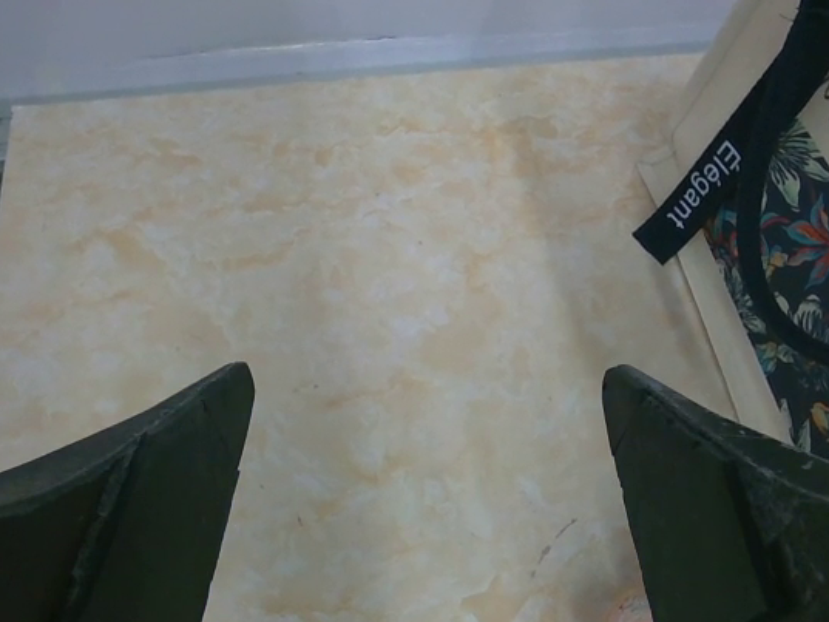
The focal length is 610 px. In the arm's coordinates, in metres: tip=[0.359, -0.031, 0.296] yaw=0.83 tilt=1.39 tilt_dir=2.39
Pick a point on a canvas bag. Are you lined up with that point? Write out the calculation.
Canvas bag: pixel (803, 236)
Where the gripper would land if lowered vertically: (412, 544)
Offset right in the picture ~ 0.244 m
Offset up in the picture ~ 0.169 m
Picture right, in the arm's axes = (cos(yaw), sin(yaw)) = (cos(0.83), sin(0.83)) = (0.675, 0.738)
Picture up, in the arm's axes = (-sin(yaw), cos(yaw)) = (-0.738, 0.675)
Move = offset right * picture right + offset up * picture up = 0.244 * (0.675, 0.738) + 0.169 * (-0.738, 0.675) = (0.040, 0.294) m
New position = tip + move = (0.359, -0.031) + (0.040, 0.294) = (0.399, 0.263) m
Length of the move = sqrt(0.040**2 + 0.294**2) = 0.297 m
Lined up (within 0.02 m)? 0.297 >= 0.02, so no
